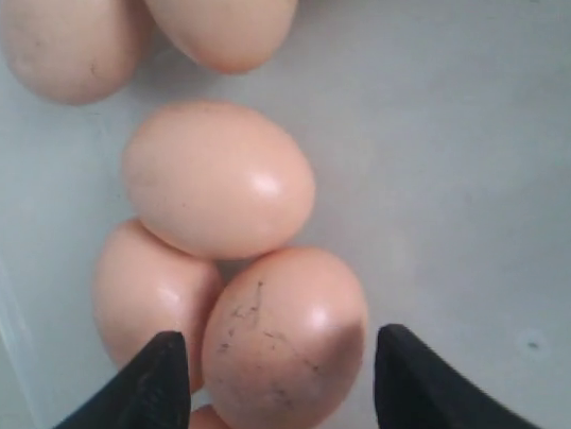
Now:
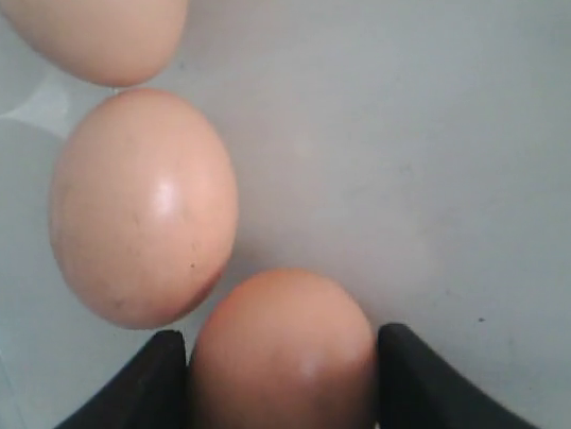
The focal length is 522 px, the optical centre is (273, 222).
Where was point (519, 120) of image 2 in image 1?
hidden
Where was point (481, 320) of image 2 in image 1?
out of view
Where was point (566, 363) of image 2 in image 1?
out of view
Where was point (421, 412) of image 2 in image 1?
on the gripper
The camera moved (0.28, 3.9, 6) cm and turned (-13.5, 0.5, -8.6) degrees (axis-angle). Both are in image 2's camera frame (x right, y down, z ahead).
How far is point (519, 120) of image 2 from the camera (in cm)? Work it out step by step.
Match in image 1: hidden, so can't triangulate
Estimated depth ≈ 10.3 cm
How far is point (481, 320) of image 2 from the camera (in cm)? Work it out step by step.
Match in image 1: out of view, so can't triangulate
Estimated depth ≈ 12.1 cm
